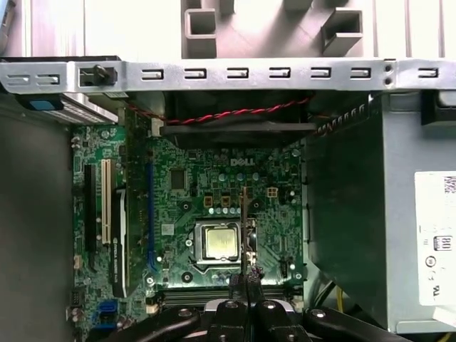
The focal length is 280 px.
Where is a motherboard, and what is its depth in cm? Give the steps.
Position in the image: (159, 224)
Edges: (74, 227), (302, 220)
Size in the image = sqrt((302 - 74)^2 + (227 - 220)^2) = 228 px
Physical size ≈ 24.3 cm
Distance from the camera = focal length * physical size / size in the image = 280 * 24.3 / 228 = 29.8 cm
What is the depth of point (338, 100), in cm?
19.2
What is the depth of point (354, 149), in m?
0.200
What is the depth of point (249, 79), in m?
0.147
